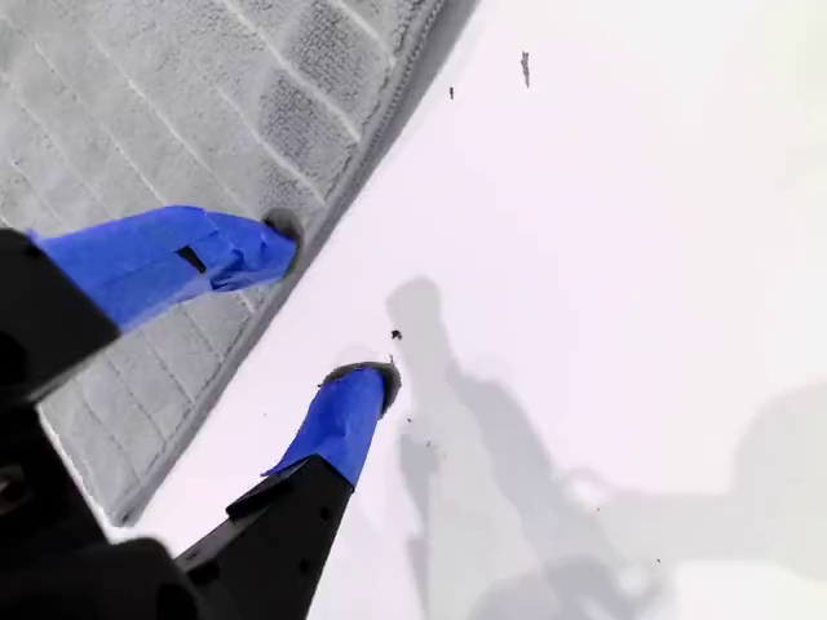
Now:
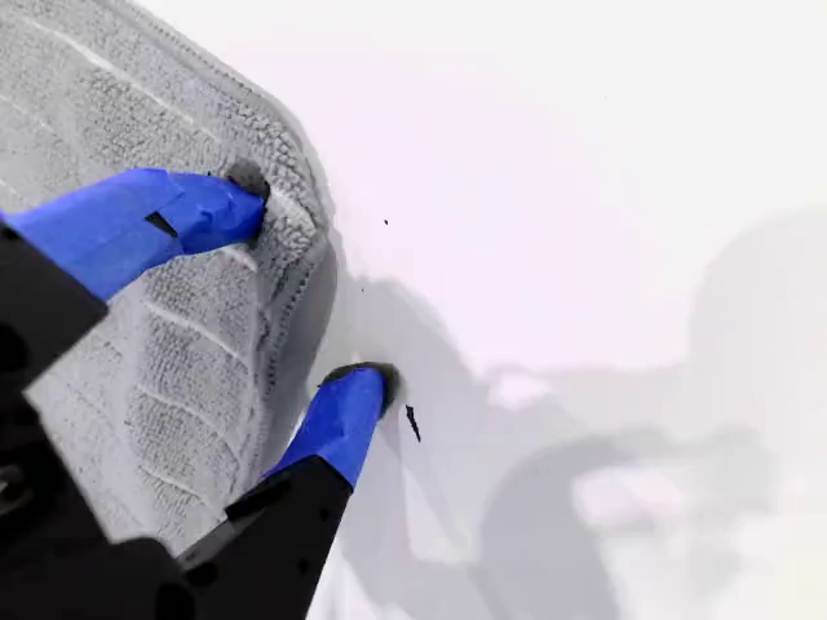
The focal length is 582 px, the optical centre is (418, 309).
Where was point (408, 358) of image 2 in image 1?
[543, 41]
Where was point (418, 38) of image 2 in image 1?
out of view
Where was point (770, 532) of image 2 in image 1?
out of view
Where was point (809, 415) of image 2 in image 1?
out of view
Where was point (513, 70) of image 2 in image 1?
out of view
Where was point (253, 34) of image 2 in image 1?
out of view
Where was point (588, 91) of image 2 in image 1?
out of view
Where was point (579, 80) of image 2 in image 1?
out of view
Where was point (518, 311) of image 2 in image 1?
out of view
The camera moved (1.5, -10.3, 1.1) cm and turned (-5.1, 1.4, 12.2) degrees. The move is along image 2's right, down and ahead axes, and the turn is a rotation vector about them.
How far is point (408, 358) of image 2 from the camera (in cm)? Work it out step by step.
Same point in image 1: (543, 41)
Lens distortion: small
Corrected for the turn = (543, 41) rotated by (5.1, -1.4, -12.2) degrees = (466, -43)
Disparity in y = -43 - 358 = -401 px
Pixels from centre = -43 - 309 = -352 px
Depth = (focal length * move down - pixels from centre * move ahead) / disparity = (582 * (-10.3) - (-352) * 1.1) / (-401) = (-5994.6 - (-387.2)) / (-401) = -5607.4 / (-401) = 14.0 cm
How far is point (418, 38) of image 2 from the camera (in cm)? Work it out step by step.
Same point in image 1: out of view, so can't triangulate
Depth by eye ≈ 12.4 cm
